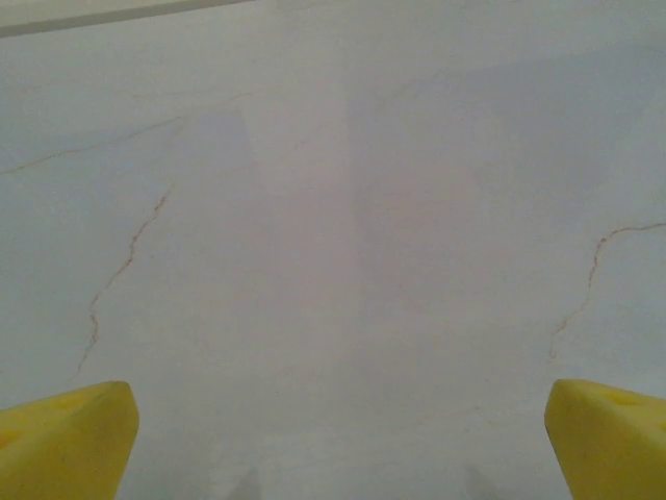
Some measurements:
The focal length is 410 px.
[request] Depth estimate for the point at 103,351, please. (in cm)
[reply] Relative to the camera, the point at 103,351 sits at a depth of 16.3 centimeters.
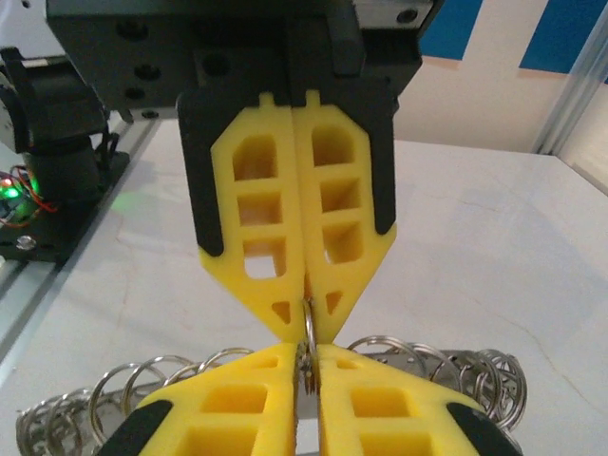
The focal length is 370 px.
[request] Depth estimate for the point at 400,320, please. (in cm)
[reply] Relative to the camera, the point at 400,320 sits at a depth of 32.8 centimeters.
